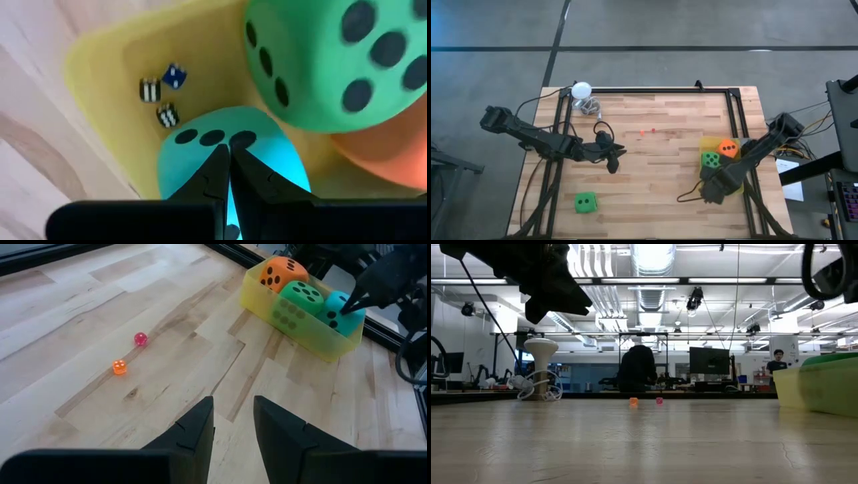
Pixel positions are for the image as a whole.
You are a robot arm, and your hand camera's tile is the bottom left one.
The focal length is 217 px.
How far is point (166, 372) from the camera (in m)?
0.306
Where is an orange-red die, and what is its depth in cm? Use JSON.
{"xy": [284, 274], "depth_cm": 46.2}
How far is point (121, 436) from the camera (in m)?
0.237
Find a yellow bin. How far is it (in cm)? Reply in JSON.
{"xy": [313, 344], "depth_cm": 42.1}
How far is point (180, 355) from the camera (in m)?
0.334
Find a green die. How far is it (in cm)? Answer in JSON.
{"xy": [298, 301], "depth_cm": 40.0}
